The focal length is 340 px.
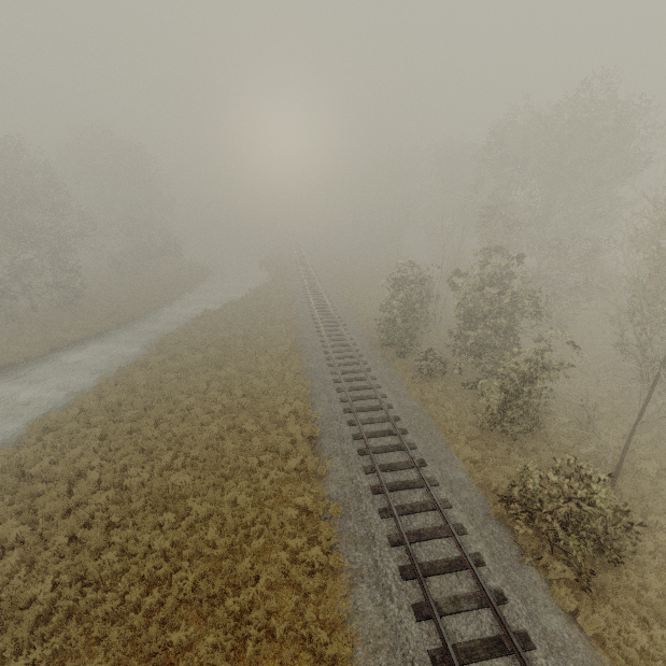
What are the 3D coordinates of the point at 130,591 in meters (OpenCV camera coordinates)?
(-5.72, 7.30, 9.61)

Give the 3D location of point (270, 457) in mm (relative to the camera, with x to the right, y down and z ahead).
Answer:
(-2631, 5258, 14402)

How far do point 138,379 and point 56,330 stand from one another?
45.4 feet

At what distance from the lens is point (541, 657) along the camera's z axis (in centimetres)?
784

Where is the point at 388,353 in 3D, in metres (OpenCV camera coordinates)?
(3.69, 1.37, 22.79)

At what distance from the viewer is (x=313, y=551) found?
10212mm

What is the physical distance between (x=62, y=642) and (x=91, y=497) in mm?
4886

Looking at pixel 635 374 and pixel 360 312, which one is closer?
pixel 635 374

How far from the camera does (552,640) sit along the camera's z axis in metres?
8.27

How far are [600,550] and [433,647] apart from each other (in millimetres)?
5365

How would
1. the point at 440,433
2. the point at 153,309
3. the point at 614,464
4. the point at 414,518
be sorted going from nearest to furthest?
the point at 414,518 → the point at 614,464 → the point at 440,433 → the point at 153,309

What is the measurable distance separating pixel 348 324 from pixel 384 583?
2040 cm

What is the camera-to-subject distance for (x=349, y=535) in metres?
10.9

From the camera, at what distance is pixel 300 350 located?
24269 mm

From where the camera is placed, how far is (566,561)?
10648mm

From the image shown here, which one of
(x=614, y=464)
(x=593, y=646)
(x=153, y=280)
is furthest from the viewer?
(x=153, y=280)

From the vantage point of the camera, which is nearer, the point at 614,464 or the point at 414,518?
the point at 414,518

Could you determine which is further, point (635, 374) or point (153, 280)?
point (153, 280)

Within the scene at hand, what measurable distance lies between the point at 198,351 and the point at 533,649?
74.1 feet

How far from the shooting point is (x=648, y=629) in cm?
860

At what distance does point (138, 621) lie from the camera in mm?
8892
